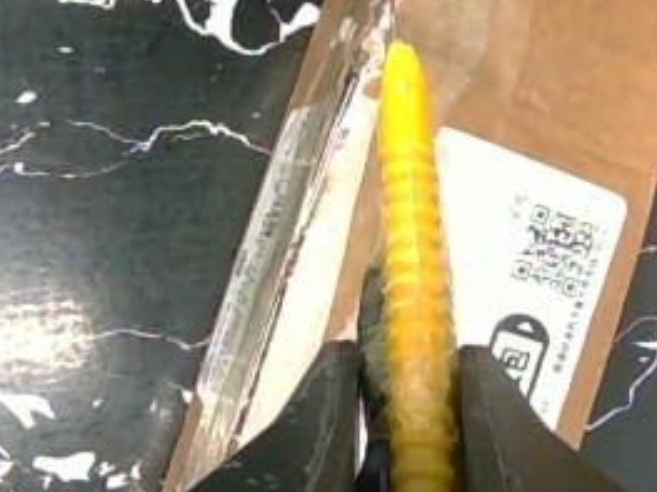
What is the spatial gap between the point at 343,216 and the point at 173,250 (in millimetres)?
81

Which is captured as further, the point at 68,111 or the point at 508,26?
the point at 68,111

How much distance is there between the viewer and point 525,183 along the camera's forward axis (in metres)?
0.197

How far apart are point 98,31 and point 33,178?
40 millimetres

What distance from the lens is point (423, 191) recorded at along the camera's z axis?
148mm

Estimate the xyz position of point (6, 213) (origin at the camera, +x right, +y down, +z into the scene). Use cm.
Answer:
(-7.9, -0.8, 25.1)

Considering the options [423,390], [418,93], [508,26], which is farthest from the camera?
[508,26]

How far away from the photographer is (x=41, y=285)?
0.832 ft

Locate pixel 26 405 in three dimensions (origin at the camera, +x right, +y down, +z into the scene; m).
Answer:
(-0.076, 0.040, 0.255)

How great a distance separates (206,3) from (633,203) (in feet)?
0.400

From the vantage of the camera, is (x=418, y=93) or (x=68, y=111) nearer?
(x=418, y=93)

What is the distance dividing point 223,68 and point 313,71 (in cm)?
2.4

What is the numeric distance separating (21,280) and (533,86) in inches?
5.41

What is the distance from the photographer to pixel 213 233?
10.25 inches

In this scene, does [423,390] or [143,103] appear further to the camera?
[143,103]

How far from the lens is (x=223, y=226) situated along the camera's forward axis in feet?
0.856

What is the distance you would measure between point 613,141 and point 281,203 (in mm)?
74

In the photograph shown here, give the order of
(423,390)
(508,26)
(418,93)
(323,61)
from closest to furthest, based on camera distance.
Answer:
(423,390)
(418,93)
(508,26)
(323,61)

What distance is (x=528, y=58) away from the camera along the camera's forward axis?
0.195 m

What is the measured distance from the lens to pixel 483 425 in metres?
0.105

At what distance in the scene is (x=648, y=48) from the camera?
20.1 cm

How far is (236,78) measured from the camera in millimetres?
258

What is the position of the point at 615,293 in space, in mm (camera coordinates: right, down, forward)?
(61, 10, 204)
